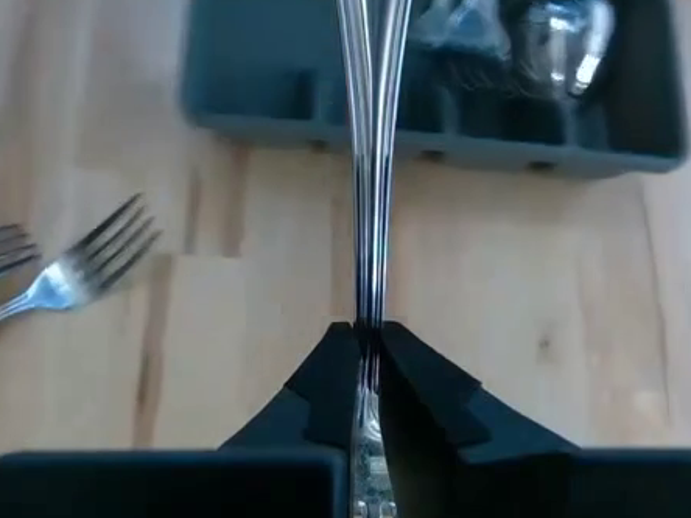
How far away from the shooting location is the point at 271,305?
243mm

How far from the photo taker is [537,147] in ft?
0.790

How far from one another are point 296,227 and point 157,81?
0.107 m

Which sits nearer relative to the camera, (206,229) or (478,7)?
(206,229)

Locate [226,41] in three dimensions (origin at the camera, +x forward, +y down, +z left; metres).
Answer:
(0.271, -0.119, 0.065)

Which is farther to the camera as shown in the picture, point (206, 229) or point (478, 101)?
point (478, 101)

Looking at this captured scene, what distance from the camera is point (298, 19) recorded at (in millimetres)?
281

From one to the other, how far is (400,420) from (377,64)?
0.070 metres

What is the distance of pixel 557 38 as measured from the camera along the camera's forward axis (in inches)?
11.00

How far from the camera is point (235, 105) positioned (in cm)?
26.2

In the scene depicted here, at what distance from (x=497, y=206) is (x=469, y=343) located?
0.247ft

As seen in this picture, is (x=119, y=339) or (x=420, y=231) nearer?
(x=119, y=339)

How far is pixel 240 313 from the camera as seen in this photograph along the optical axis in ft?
0.786

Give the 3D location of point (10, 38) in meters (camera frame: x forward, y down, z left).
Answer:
(0.253, -0.115, 0.175)

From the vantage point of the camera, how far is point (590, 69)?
282mm

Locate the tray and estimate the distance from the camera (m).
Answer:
(274, 73), 0.270 m

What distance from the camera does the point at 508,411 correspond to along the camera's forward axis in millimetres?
68

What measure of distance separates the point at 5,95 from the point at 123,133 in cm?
6.3
